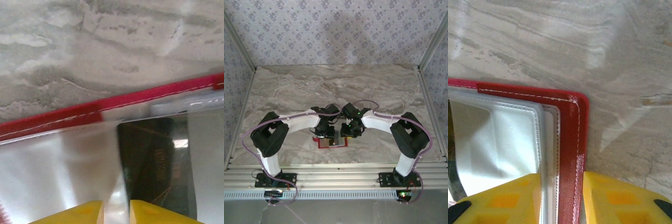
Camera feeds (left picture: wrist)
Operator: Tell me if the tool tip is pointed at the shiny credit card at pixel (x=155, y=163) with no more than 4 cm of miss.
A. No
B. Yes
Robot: B
